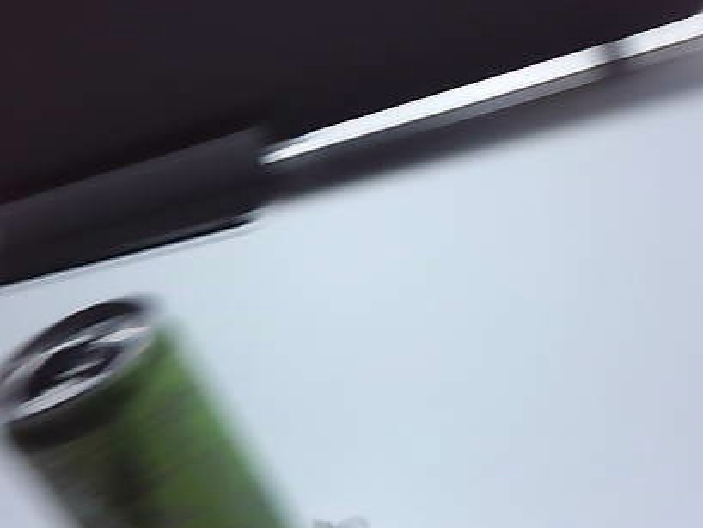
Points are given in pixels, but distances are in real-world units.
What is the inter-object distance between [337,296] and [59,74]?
0.422 meters

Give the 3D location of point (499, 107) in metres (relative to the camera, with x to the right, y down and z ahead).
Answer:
(0.126, -0.134, 0.668)

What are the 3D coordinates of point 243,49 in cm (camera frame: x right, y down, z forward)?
(-9.6, -19.1, 68.8)

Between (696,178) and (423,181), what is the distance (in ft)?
0.667

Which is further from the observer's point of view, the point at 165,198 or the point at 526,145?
the point at 165,198

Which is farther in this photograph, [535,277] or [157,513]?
[535,277]

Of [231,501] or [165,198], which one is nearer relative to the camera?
[231,501]

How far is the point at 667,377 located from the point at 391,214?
272 millimetres

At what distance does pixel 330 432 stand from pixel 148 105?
467 mm

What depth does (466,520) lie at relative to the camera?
0.306m

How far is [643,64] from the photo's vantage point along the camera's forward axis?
0.628 meters

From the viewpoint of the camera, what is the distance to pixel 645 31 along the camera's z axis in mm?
611

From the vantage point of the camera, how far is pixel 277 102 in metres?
0.711

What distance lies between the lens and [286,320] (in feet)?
1.623

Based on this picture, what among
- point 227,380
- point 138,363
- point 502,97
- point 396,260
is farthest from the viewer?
point 502,97

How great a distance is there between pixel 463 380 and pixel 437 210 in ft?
0.623

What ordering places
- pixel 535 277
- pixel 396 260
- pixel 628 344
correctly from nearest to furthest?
1. pixel 628 344
2. pixel 535 277
3. pixel 396 260

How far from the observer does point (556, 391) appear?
1.141 ft

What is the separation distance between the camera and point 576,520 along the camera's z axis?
0.287 m

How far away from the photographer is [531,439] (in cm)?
32.9

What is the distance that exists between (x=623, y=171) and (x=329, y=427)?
0.252 metres

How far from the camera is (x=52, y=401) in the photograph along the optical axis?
20.3 cm

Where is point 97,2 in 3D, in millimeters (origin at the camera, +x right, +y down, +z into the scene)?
(-228, -234, 694)
